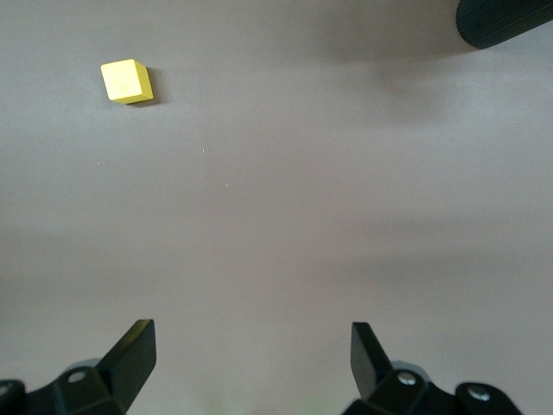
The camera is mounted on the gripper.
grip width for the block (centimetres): 6.1
